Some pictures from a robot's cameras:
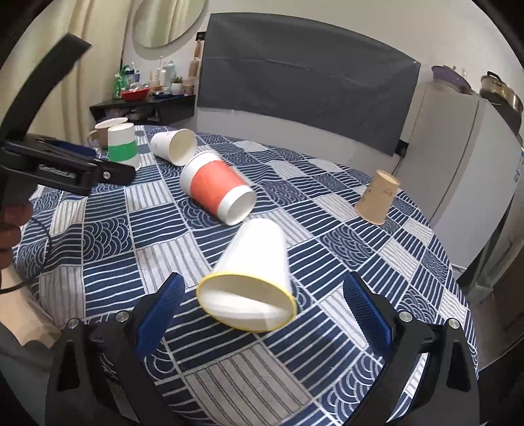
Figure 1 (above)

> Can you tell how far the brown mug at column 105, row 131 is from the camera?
about 35.7 centimeters
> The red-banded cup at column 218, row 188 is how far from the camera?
about 23.7 centimeters
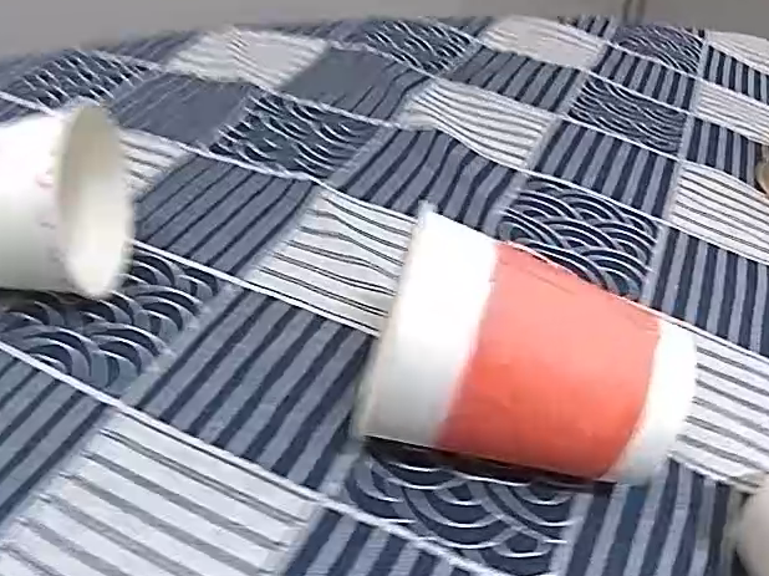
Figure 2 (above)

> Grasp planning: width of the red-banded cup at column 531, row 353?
about 6.0 centimeters
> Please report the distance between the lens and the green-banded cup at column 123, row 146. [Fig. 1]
about 28.5 centimeters
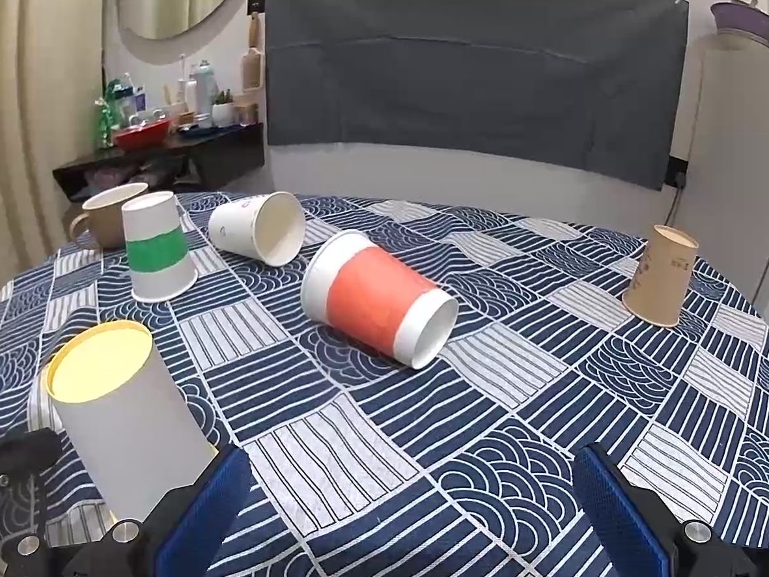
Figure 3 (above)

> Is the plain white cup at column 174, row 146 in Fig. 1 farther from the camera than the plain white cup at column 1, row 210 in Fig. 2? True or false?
true
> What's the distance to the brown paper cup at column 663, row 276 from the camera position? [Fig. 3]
about 32.3 centimeters
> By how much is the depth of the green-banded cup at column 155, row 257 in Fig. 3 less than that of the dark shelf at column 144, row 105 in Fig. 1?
46.1 centimeters
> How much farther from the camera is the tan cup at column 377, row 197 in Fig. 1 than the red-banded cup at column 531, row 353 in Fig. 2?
11.6 centimeters
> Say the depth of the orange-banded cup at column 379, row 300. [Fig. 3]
about 24.9 centimeters
